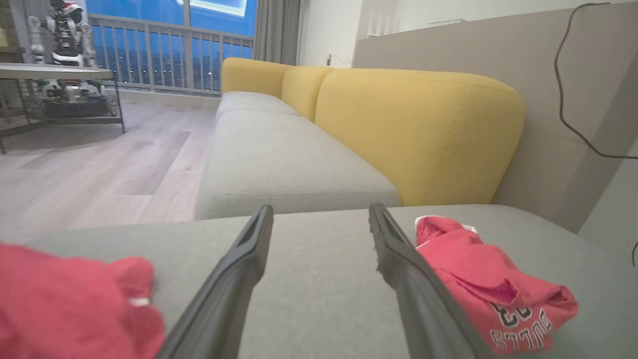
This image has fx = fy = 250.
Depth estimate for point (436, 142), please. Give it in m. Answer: Roughly 0.632 m.
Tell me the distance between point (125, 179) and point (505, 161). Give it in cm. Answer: Around 152.2 cm, point to point.
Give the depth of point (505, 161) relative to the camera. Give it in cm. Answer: Its depth is about 67.0 cm.
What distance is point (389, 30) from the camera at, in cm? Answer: About 159.2 cm from the camera.
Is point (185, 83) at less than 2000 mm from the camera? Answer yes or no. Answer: no
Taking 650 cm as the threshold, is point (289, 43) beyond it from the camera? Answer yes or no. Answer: no
